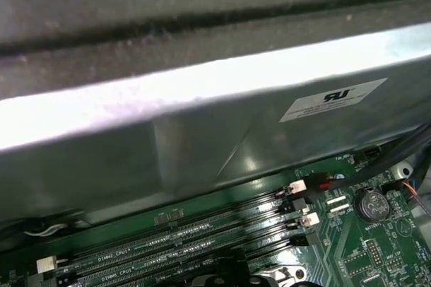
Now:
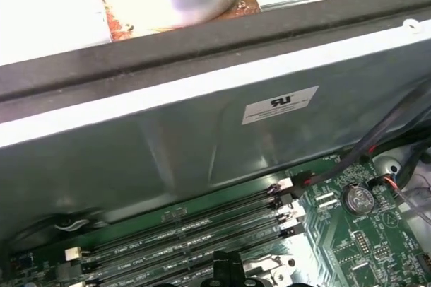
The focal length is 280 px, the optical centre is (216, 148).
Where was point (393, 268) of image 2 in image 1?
[406, 281]
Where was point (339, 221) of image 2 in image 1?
[351, 228]
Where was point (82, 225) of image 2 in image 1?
[58, 230]
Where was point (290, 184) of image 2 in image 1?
[304, 188]
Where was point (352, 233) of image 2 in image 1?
[364, 242]
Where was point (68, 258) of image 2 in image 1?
[40, 270]
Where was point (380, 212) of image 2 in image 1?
[393, 219]
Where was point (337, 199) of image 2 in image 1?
[349, 204]
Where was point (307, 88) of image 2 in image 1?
[373, 81]
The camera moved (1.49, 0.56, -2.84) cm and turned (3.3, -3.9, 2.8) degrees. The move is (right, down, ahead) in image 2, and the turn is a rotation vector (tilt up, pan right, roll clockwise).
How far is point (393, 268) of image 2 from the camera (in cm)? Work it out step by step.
In image 1: (406, 281)
Lens distortion: small
Corrected for the turn = (406, 281) rotated by (-3.3, 3.9, -2.8) degrees = (449, 298)
Shift in x = 449 - 393 = 56 px
Pixels from centre = 449 - 216 = 233 px
Depth = (focal length · move right - pixels from centre · move ahead) / shift = (280 · 1.49 - 233 · (-2.84)) / 56 = (417.2 - (-661.72)) / 56 = 1078.92 / 56 = 19.3 cm
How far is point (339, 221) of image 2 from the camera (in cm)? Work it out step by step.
In image 1: (351, 228)
Lens distortion: small
Corrected for the turn = (351, 228) rotated by (-3.3, 3.9, -2.8) degrees = (383, 242)
Shift in x = 383 - 339 = 44 px
Pixels from centre = 383 - 216 = 167 px
Depth = (focal length · move right - pixels from centre · move ahead) / shift = (280 · 1.49 - 167 · (-2.84)) / 44 = (417.2 - (-474.28)) / 44 = 891.48 / 44 = 20.3 cm
